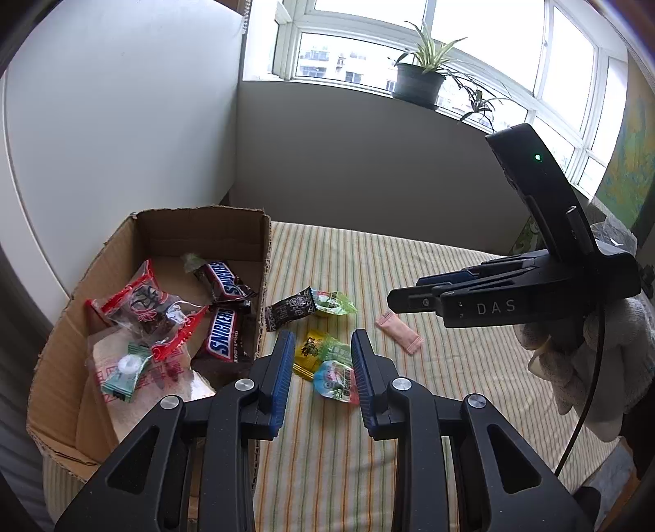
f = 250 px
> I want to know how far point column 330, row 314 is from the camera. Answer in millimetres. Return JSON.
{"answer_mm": 240}
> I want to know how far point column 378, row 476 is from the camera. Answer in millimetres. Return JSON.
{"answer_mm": 132}
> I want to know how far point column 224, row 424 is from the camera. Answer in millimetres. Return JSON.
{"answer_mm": 56}
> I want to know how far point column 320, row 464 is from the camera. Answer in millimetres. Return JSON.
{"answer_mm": 137}
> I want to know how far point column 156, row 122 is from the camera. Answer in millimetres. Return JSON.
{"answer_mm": 261}
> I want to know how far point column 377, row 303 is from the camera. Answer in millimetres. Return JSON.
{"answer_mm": 259}
